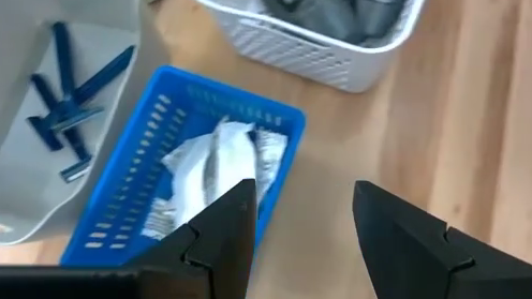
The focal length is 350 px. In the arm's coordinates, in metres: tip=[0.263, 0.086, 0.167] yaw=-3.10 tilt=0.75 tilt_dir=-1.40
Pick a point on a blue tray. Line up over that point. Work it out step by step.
Blue tray: at (133, 198)
Spot straight below the gripper: (315, 249)
Gap right in the picture ≈ -0.133 m
Gap up in the picture ≈ 0.036 m
Picture right, in the arm's axes = (cos(yaw), sin(yaw)) = (cos(-3.10), sin(-3.10)) = (-0.999, -0.042)
Picture up, in the arm's axes = (-sin(yaw), cos(yaw)) = (0.042, -0.999)
Move = gap right × picture right + gap up × picture up = -0.133 × (-0.999, -0.042) + 0.036 × (0.042, -0.999) = (0.134, -0.030) m
New position = tip + move = (0.263, 0.086) + (0.134, -0.030) = (0.397, 0.056) m
Distance to move = √(0.134² + (-0.030)²) = 0.137 m
Lined up to begin with (within 0.02 m)? 0.137 ≥ 0.02, so no
